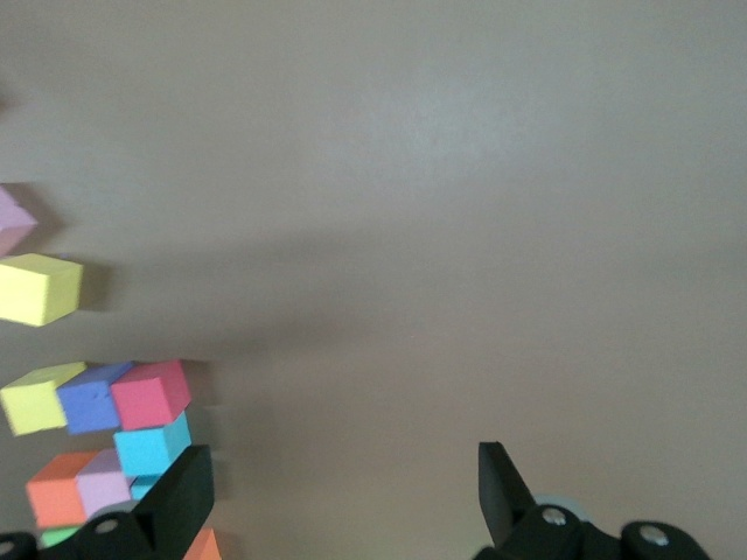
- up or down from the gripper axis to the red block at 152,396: down
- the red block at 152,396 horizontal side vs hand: left
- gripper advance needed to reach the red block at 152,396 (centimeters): 34
